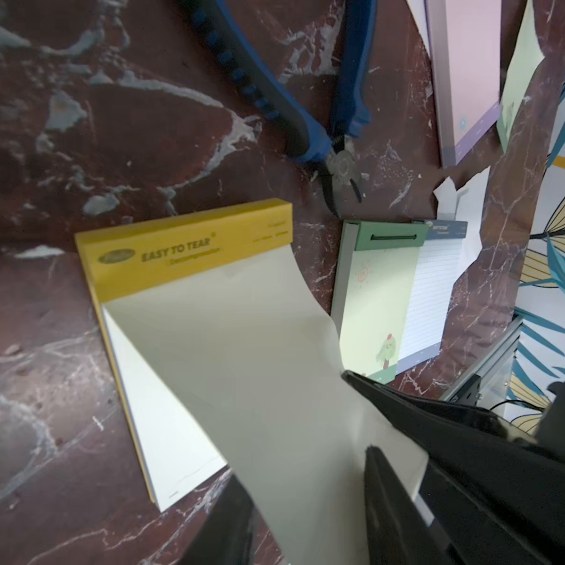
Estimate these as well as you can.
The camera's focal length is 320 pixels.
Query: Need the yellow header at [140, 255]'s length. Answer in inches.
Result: A ruler laid along the yellow header at [140, 255] would read about 3.7 in.
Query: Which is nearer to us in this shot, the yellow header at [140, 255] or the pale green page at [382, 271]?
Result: Checking the yellow header at [140, 255] against the pale green page at [382, 271], the one with less depth is the yellow header.
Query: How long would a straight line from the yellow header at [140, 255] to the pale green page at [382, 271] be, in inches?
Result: In the real scene, the yellow header at [140, 255] and the pale green page at [382, 271] are separated by 7.0 in, point to point.
